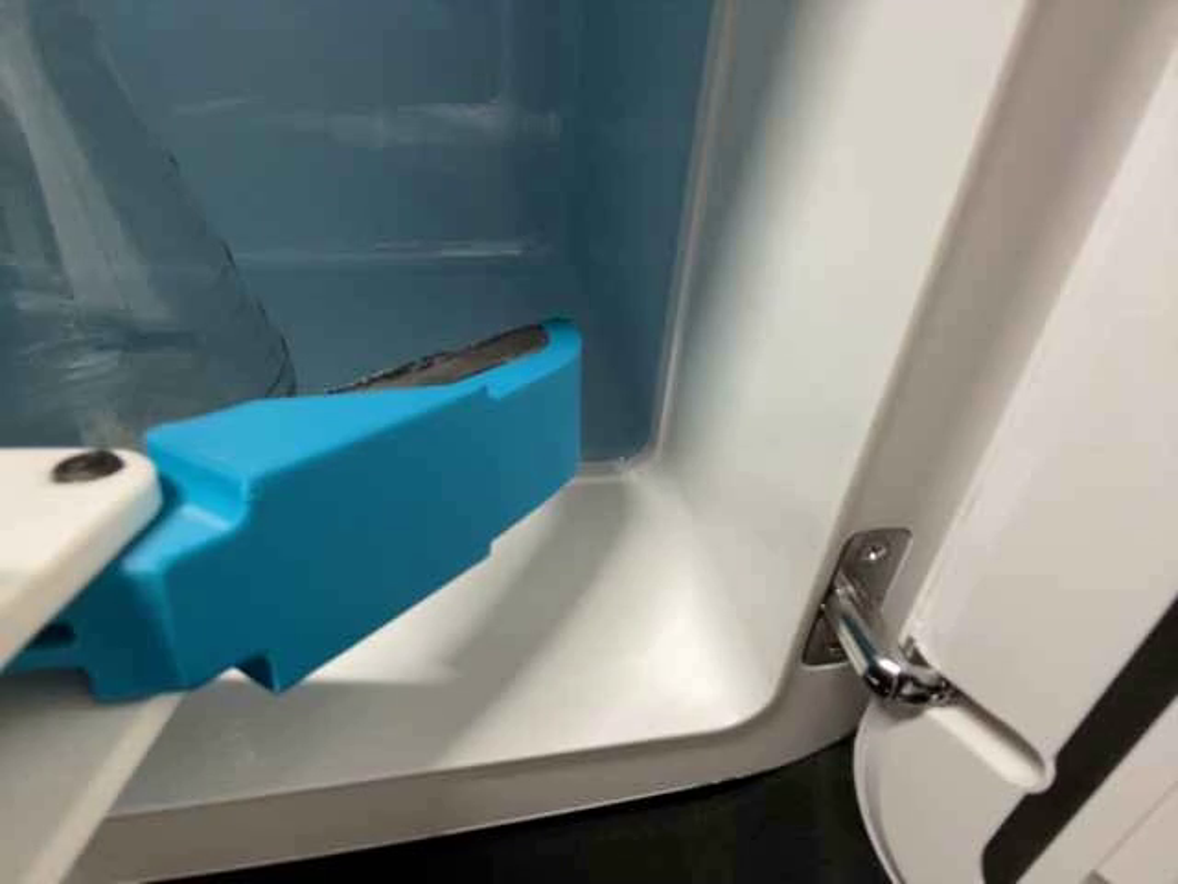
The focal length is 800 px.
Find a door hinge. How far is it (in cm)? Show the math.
Location: (849, 634)
Opposite edges: (843, 549), (887, 701)
Apparent span = √((887 − 843)² + (701 − 549)²) = 158 px
Actual span ≈ 2.5 cm
Distance = focal length × actual span / apparent span = 800 × 2.5 / 158 = 12.7 cm
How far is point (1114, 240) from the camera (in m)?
0.09
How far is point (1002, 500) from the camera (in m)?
0.11
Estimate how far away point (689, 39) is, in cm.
16.3
